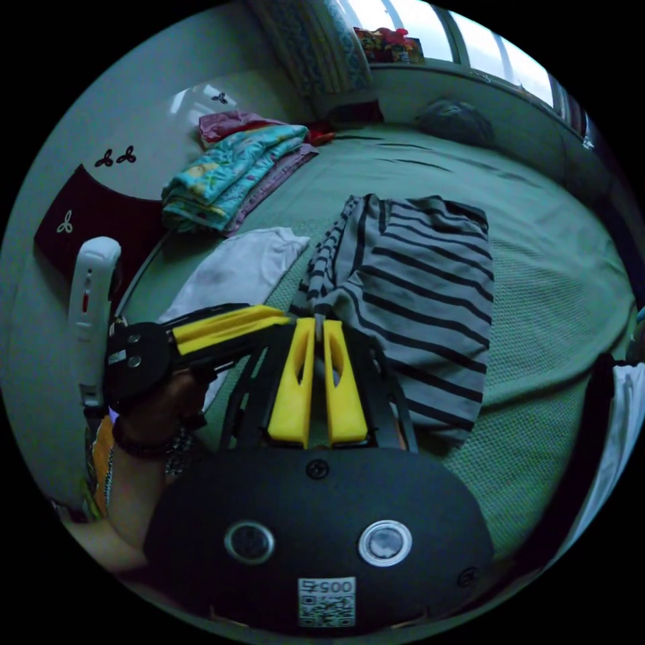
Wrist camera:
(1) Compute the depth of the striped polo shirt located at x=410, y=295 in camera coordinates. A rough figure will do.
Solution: 8 in
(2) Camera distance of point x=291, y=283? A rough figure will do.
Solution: 11 in
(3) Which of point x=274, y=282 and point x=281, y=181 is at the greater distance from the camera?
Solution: point x=281, y=181
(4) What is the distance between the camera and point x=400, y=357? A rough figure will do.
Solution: 7 in
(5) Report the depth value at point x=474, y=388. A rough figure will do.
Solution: 6 in
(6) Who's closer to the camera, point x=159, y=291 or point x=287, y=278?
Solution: point x=287, y=278
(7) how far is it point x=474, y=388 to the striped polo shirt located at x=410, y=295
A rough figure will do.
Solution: 5 in
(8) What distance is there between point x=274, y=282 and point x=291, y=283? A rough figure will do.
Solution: 1 in
